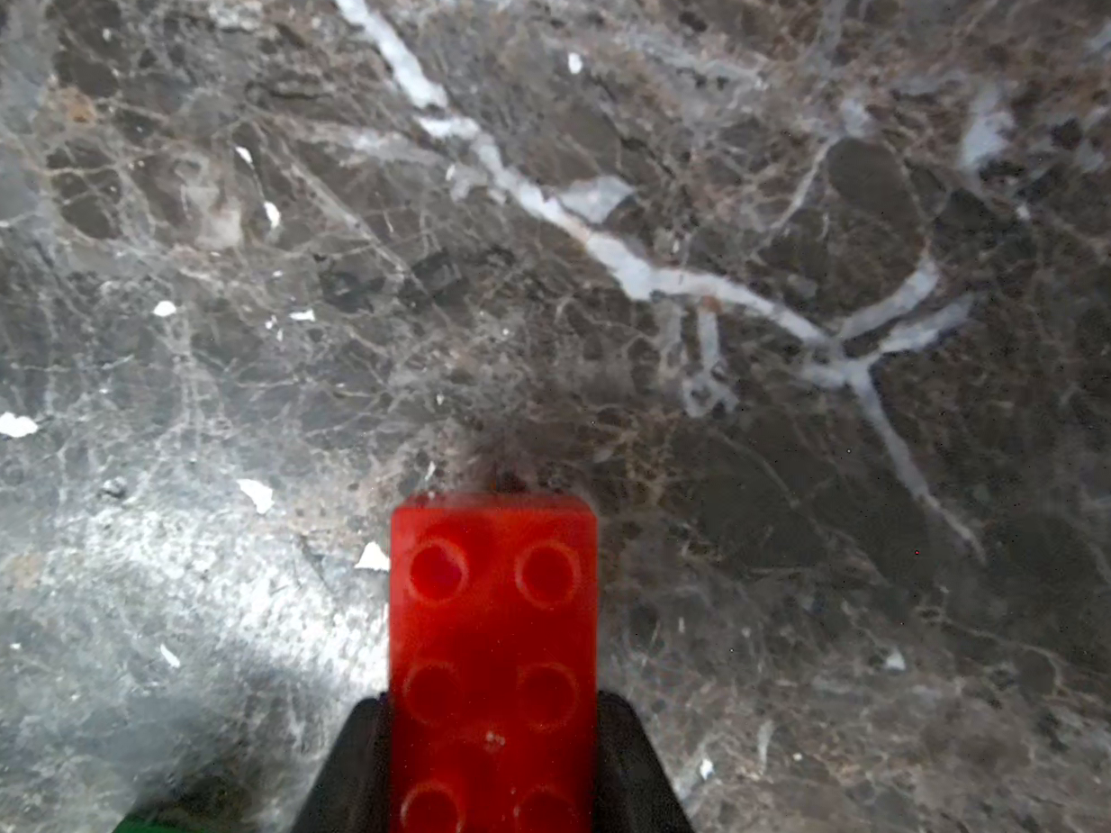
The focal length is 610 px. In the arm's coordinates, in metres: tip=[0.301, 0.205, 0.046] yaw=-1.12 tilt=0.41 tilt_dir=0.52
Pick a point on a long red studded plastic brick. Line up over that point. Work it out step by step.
Long red studded plastic brick: pixel (492, 675)
Where the gripper would land: (484, 728)
Gap right in the image ≈ 0.001 m
Gap up in the image ≈ 0.012 m
Image right, in the arm's axes = (cos(yaw), sin(yaw)) = (cos(-1.12), sin(-1.12)) = (0.436, -0.900)
Image up, in the arm's axes = (-sin(yaw), cos(yaw)) = (0.900, 0.436)
Move = gap right × image right + gap up × image up = 0.001 × (0.436, -0.900) + 0.012 × (0.900, 0.436) = (0.011, 0.004) m
New position = tip + move = (0.301, 0.205) + (0.011, 0.004) = (0.312, 0.209) m
Distance to move = √(0.011² + 0.004²) = 0.012 m
Lined up already (within 0.02 m)? 0.012 < 0.02, so yes
